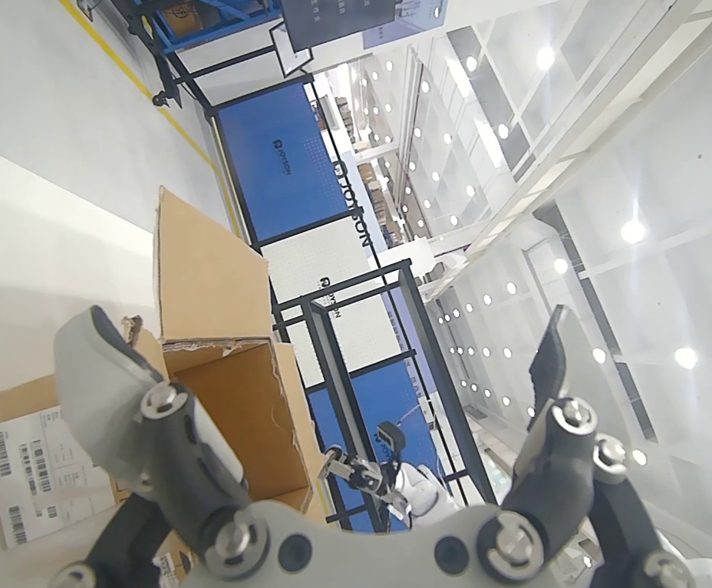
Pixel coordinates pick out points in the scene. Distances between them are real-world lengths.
### Please determine how far apart the spot at pixel column 404, row 231 and the spot at pixel column 343, row 28 are.
Around 3.32 metres

### which of the spot at pixel column 343, row 28 and the spot at pixel column 469, row 66 does the camera see from farther away
The spot at pixel column 469, row 66

### Distance of the spot at pixel column 99, row 221 from the lens?
Around 0.51 metres

### How far do you reckon the spot at pixel column 246, row 524 is from the spot at pixel column 685, row 119?
Around 5.62 metres

